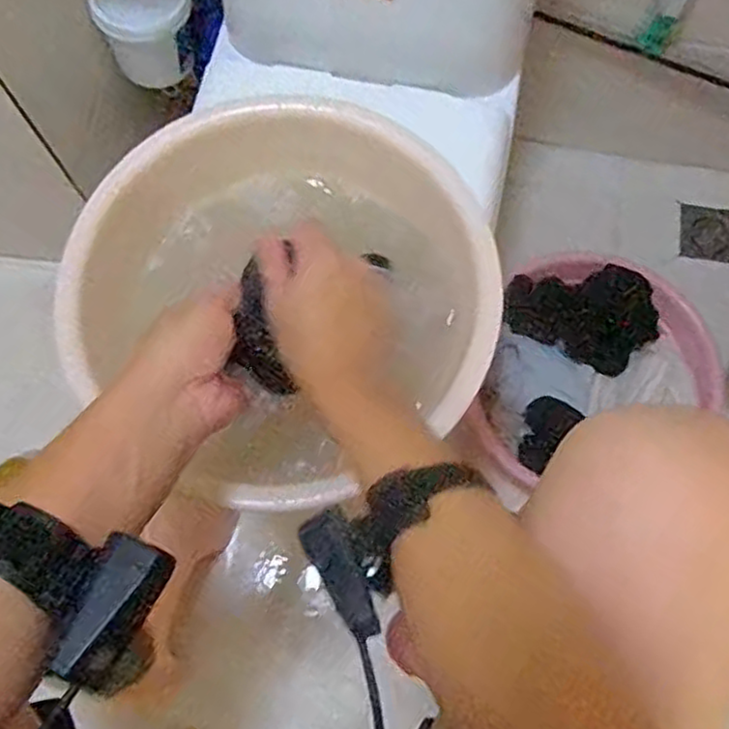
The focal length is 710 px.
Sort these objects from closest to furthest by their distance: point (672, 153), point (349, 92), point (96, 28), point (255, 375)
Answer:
point (255, 375) → point (349, 92) → point (96, 28) → point (672, 153)

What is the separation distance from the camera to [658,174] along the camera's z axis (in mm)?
1252

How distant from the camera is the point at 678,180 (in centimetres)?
124.3

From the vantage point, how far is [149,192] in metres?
0.63

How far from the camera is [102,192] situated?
1.984ft

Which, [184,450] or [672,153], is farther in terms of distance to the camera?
[672,153]

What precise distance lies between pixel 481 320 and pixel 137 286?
32.3cm

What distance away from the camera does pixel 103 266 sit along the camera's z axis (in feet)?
2.08

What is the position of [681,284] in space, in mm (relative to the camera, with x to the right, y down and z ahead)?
(570, -144, 1275)

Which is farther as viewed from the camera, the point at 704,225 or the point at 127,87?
the point at 704,225

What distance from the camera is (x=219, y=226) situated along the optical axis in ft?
2.23

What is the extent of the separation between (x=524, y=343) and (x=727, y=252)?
44.1 cm

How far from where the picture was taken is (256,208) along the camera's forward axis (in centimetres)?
68.0

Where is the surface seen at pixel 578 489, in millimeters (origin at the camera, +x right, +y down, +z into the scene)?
(113, 66, 374)

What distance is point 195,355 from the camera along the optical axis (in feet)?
1.41

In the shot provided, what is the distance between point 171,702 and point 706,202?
1.15 metres

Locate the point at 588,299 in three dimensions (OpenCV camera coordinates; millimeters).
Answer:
(337, -98, 1066)

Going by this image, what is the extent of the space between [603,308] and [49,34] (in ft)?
2.82

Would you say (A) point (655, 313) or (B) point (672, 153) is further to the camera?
(B) point (672, 153)

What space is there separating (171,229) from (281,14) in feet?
1.11

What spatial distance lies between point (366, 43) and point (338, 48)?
3.5 cm

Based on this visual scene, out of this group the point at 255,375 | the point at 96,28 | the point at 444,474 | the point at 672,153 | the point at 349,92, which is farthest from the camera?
the point at 672,153

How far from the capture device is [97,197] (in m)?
0.60
